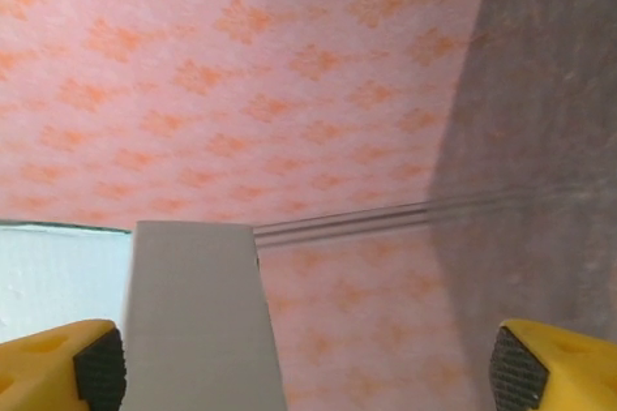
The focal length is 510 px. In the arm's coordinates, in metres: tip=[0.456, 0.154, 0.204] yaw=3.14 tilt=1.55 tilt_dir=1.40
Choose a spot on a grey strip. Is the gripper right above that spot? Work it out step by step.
Grey strip: pixel (196, 350)
Spot straight below the gripper: right of the image
Error right in the image ~ 0.023 m, after correcting for the viewing angle (in raw pixels, the point is left of the landing spot)
Error up in the image ~ -0.033 m
Image right, in the arm's axes = (cos(yaw), sin(yaw)) = (cos(3.14), sin(3.14)) = (-1.000, 0.002)
Image up, in the arm's axes = (-sin(yaw), cos(yaw)) = (-0.002, -1.000)
Move = error right * image right + error up * image up = 0.023 * (-1.000, 0.002) + (-0.033) * (-0.002, -1.000) = (-0.023, 0.033) m
New position = tip + move = (0.456, 0.154) + (-0.023, 0.033) = (0.433, 0.187) m
Distance to move = sqrt((-0.023)**2 + 0.033**2) = 0.040 m
Lined up (within 0.02 m)? 0.040 >= 0.02, so no
